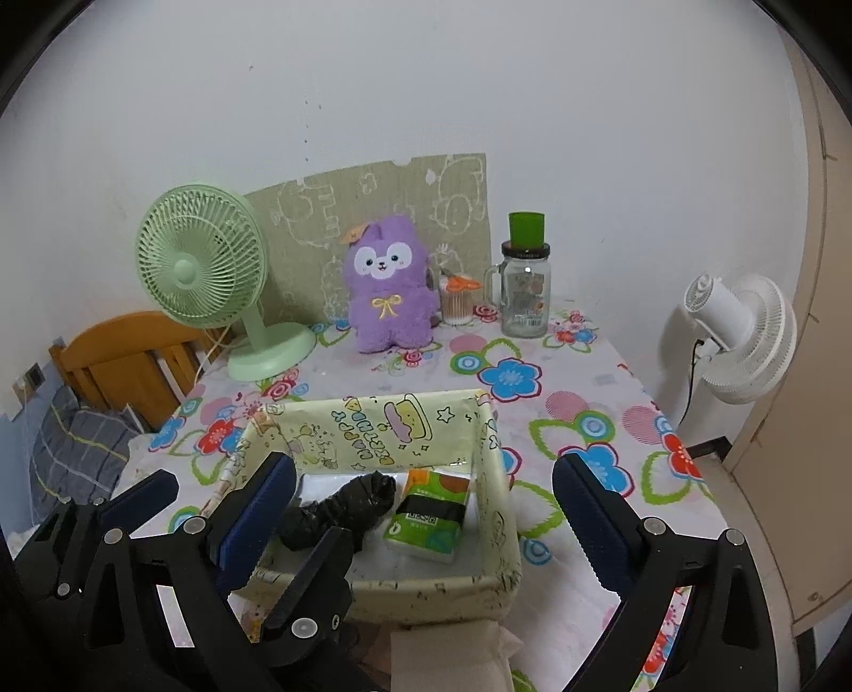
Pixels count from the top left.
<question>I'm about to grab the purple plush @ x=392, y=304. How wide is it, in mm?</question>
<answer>Around 118 mm across.</answer>
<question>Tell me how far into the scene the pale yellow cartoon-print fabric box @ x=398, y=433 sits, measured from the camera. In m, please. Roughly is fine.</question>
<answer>Roughly 0.26 m from the viewpoint.</answer>
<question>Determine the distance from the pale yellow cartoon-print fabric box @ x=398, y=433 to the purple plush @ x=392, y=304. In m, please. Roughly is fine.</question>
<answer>Around 0.25 m.</answer>
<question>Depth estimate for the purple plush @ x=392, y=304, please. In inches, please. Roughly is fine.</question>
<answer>About 18 in.</answer>
